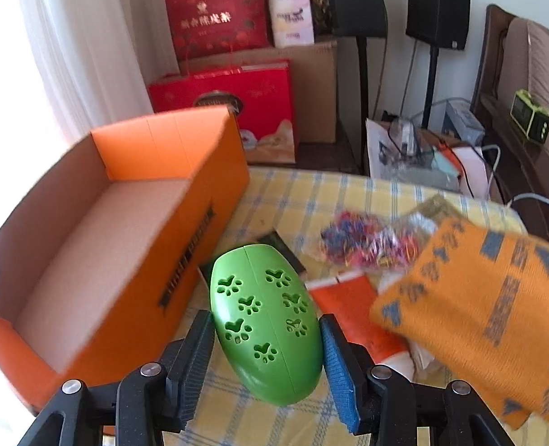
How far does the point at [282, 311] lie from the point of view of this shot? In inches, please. I'd estimate 4.0 in.
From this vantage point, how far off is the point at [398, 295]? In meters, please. The point at [398, 295] sits about 0.132 m away.
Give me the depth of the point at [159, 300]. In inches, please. 6.5 in from the camera.
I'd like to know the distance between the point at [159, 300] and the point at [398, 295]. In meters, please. That's roughly 0.145 m.
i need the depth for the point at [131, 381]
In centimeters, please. Close to 6.0 cm.
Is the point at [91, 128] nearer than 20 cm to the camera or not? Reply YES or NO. NO.
